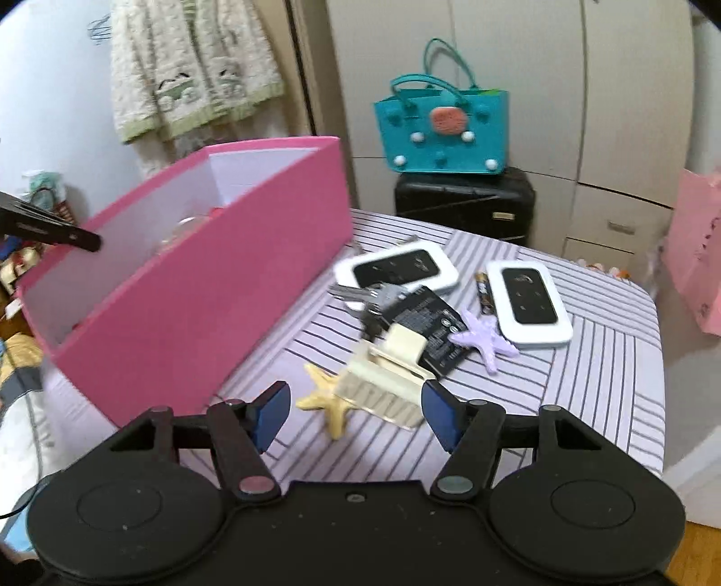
Is point (x=536, y=229) less than 130 centimetres from the camera?
=> Yes
Need depth of point (x=455, y=54) from the camera. I need it in cm.
=> 66.6 centimetres
Depth-wise, how much farther is point (x=456, y=386) than point (x=118, y=497) in cm?
=> 16.7 centimetres
Guess how far point (x=229, y=439) is from the lens. I need it in cm.
=> 7.3 centimetres
How much distance lies between point (x=118, y=497) and point (x=455, y=54), point to point in cm?
=> 99.8 centimetres
